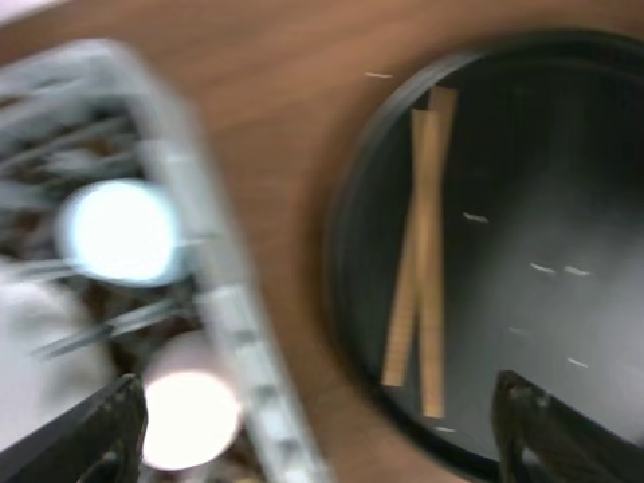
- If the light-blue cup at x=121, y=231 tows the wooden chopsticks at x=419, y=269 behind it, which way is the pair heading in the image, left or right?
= left
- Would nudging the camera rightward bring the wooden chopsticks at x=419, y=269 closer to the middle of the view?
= yes
